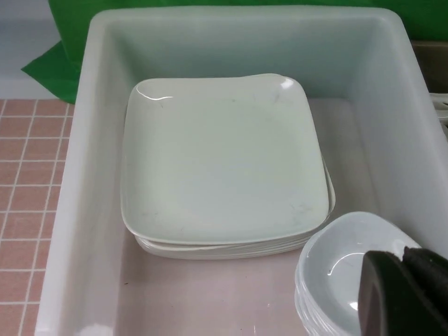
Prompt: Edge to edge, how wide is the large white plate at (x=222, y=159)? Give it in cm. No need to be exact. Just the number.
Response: 25

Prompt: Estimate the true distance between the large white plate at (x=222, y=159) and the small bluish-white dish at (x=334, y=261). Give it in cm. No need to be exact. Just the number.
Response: 19

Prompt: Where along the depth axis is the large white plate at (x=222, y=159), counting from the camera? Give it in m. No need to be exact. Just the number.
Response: 0.54

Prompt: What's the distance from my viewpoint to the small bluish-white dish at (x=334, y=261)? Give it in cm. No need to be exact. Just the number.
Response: 45

